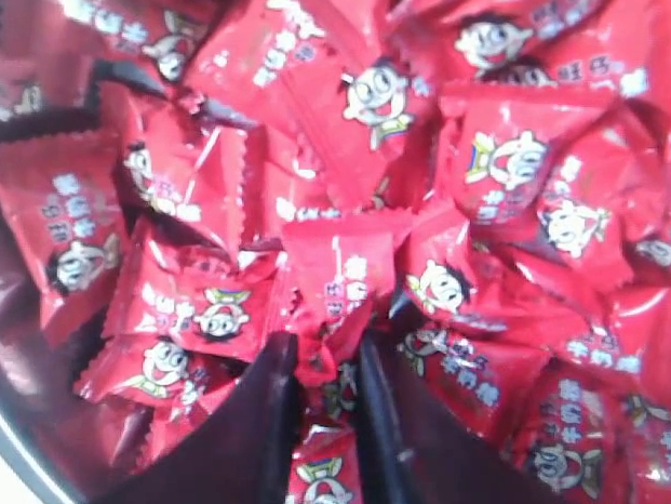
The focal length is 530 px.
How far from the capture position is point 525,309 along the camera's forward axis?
110 millimetres

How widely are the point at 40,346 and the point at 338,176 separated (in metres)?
0.08

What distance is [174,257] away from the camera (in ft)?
0.39

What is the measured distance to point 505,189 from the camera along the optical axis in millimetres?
104

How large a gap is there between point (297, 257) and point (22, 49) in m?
0.06

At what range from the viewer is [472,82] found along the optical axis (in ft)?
0.30

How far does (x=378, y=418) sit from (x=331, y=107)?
0.05 m

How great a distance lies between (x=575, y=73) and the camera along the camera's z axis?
9.2 cm

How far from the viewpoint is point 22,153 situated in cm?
10.4

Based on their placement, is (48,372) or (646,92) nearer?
(646,92)

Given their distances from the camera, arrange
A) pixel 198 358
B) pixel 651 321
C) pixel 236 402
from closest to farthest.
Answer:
pixel 236 402
pixel 651 321
pixel 198 358

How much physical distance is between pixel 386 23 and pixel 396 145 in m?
0.02

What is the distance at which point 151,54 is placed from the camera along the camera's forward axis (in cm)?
10.2

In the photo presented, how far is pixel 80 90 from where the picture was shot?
106 mm

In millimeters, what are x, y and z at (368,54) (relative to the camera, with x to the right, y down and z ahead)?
(5, -32, 86)

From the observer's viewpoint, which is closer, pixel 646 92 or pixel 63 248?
pixel 646 92

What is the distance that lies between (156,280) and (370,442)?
60 mm

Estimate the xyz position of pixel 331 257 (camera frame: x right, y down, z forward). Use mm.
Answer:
(-1, 1, 105)

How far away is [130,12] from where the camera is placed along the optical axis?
0.09 m

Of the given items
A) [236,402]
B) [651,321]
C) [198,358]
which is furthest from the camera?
[198,358]

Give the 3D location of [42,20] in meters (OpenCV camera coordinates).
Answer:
(-0.050, -0.039, 0.089)

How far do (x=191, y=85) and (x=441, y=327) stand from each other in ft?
0.23

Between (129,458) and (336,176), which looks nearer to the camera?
(336,176)
